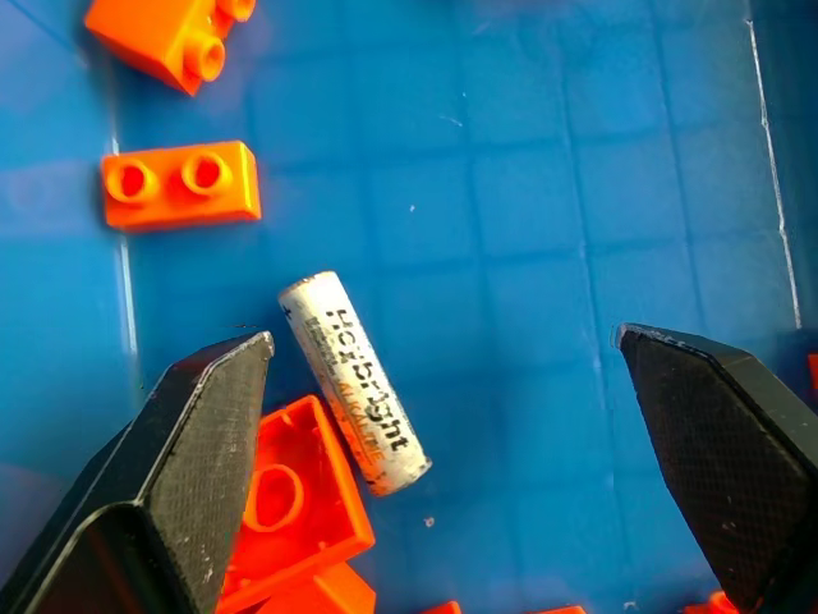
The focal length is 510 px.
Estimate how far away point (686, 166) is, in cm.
12.4
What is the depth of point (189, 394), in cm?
6.9
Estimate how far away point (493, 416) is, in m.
0.12
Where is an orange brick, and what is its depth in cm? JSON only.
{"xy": [200, 184], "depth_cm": 10.7}
